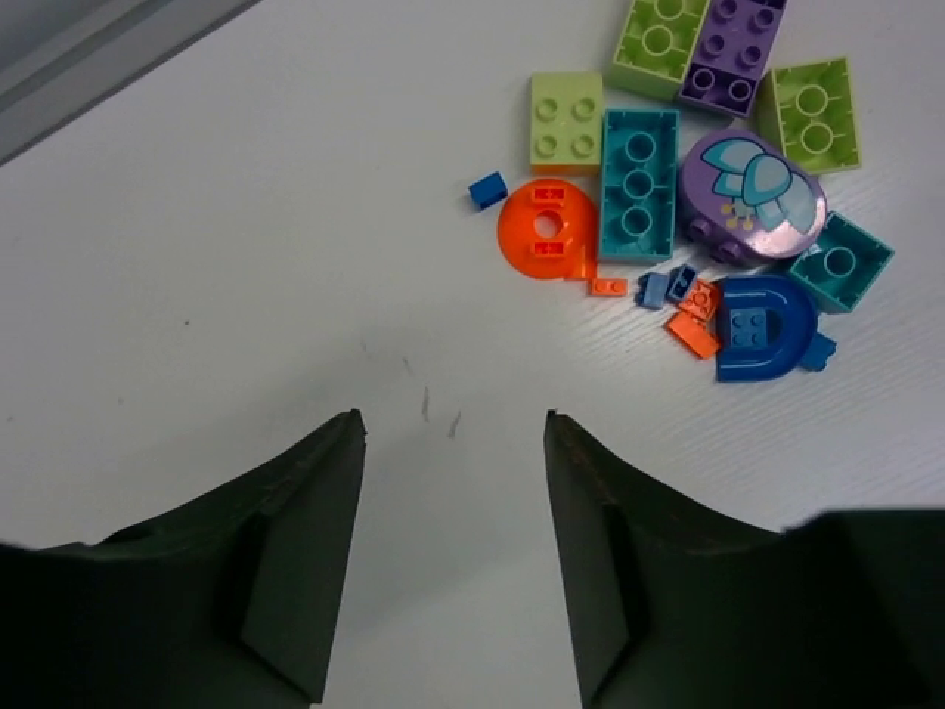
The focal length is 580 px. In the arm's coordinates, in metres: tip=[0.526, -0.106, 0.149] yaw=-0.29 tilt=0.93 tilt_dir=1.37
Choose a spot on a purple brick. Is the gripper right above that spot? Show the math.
Purple brick: pixel (740, 30)
Where the gripper would land: (495, 407)
Error right in the picture ≈ 0.110 m
Error up in the picture ≈ 0.161 m
Picture right, in the arm's axes = (cos(yaw), sin(yaw)) = (cos(-0.29), sin(-0.29)) = (0.958, -0.286)
Picture up, in the arm's axes = (-sin(yaw), cos(yaw)) = (0.286, 0.958)
Move = error right · picture right + error up · picture up = 0.110 · (0.958, -0.286) + 0.161 · (0.286, 0.958) = (0.151, 0.123) m
Goal = tip + move = (0.526, -0.106) + (0.151, 0.123) = (0.677, 0.017) m
Length of the move = √(0.151² + 0.123²) = 0.195 m
Lined up (within 0.02 m)? 0.195 ≥ 0.02, so no
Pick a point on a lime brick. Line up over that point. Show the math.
Lime brick: pixel (805, 114)
Where the gripper would land: (495, 407)
Error right in the picture ≈ 0.136 m
Error up in the picture ≈ 0.123 m
Picture right, in the arm's axes = (cos(yaw), sin(yaw)) = (cos(-0.29), sin(-0.29)) = (0.958, -0.286)
Picture up, in the arm's axes = (-sin(yaw), cos(yaw)) = (0.286, 0.958)
Move = error right · picture right + error up · picture up = 0.136 · (0.958, -0.286) + 0.123 · (0.286, 0.958) = (0.165, 0.079) m
Goal = tip + move = (0.526, -0.106) + (0.165, 0.079) = (0.691, -0.027) m
Length of the move = √(0.165² + 0.079²) = 0.183 m
Already lined up (within 0.02 m)? 0.183 ≥ 0.02, so no
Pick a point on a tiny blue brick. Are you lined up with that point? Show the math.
Tiny blue brick: pixel (490, 191)
Where the gripper would land: (495, 407)
Error right in the picture ≈ 0.001 m
Error up in the picture ≈ 0.098 m
Picture right, in the arm's axes = (cos(yaw), sin(yaw)) = (cos(-0.29), sin(-0.29)) = (0.958, -0.286)
Picture up, in the arm's axes = (-sin(yaw), cos(yaw)) = (0.286, 0.958)
Move = error right · picture right + error up · picture up = 0.001 · (0.958, -0.286) + 0.098 · (0.286, 0.958) = (0.029, 0.094) m
Goal = tip + move = (0.526, -0.106) + (0.029, 0.094) = (0.555, -0.012) m
Length of the move = √(0.029² + 0.094²) = 0.098 m
Lined up (within 0.02 m)? 0.098 ≥ 0.02, so no
